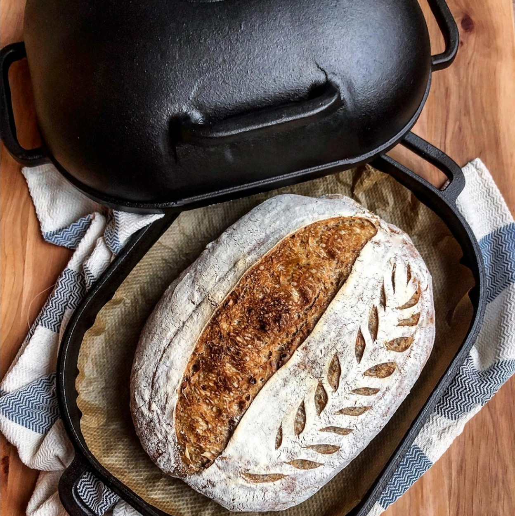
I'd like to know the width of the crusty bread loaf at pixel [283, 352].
18.3 cm
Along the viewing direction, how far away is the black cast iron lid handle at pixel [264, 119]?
51.9 cm
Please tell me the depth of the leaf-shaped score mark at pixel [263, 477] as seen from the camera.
58.3 cm
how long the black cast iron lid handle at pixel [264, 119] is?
10.5 cm
